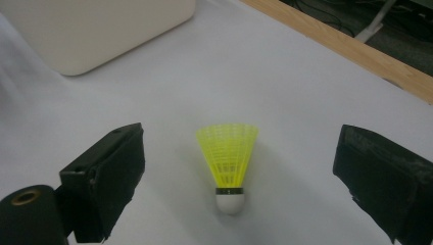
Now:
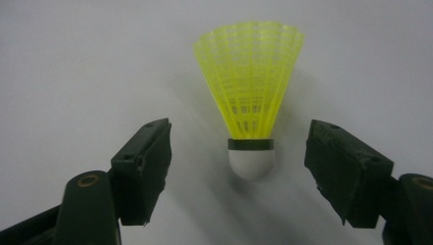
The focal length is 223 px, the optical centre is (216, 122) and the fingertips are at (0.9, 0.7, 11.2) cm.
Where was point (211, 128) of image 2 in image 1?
[205, 183]
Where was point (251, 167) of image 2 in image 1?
[231, 205]
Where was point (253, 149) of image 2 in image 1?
[231, 194]
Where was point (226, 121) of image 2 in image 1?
[214, 177]
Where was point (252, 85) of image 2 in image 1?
[230, 155]
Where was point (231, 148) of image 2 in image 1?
[217, 193]
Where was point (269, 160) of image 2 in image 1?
[241, 201]
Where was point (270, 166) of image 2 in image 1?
[242, 205]
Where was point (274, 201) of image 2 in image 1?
[246, 230]
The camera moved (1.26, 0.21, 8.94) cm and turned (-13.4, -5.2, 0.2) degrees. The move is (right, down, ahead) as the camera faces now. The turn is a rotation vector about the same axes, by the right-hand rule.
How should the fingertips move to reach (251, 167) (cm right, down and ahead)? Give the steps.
In image 1: (231, 205)
Lens distortion: small
With the camera's turn undone = (231, 205) rotated by (13.4, 5.2, -0.2) degrees = (250, 150)
Disparity in y = 150 − 167 = -17 px
Pixels from centre = 150 − 122 = 28 px
Depth = (focal length × move down − pixels from centre × move ahead) ÷ disparity = (223 × 0.21 − 28 × 8.94) ÷ (-17) = (46.83 − 250.32) ÷ (-17) = -203.49 ÷ (-17) = 12.0 cm
Right of the camera = (x − centre x) × depth ÷ focal length = (251 − 216) × 12.0 ÷ 223 = 1.9 cm
Down from the camera = (y − centre y) × depth ÷ focal length = (167 − 122) × 12.0 ÷ 223 = 2.4 cm
From the fingertips = (right, down, depth) − fingertips = (1.9, 2.4, 12.0) − (0.9, 0.7, 11.2) = (1.0, 1.7, 0.8) cm
Between the fingers? no
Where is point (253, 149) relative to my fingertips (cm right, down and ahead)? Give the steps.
In image 1: (231, 194)
Lens distortion: small
With the camera's turn undone = (231, 194) rotated by (13.4, 5.2, -0.2) degrees = (251, 140)
Disparity in y = 140 − 149 = -9 px, too small to triangulate
Depth ≈ 12.0 cm
Right of the camera = (x − centre x) × depth ÷ focal length = (253 − 216) × 12.0 ÷ 223 = 2.0 cm
Down from the camera = (y − centre y) × depth ÷ focal length = (149 − 122) × 12.0 ÷ 223 = 1.5 cm
From the fingertips = (right, down, depth) − fingertips = (2.0, 1.5, 12.0) − (0.9, 0.7, 11.2) = (1.1, 0.8, 0.8) cm
Between the fingers? maybe
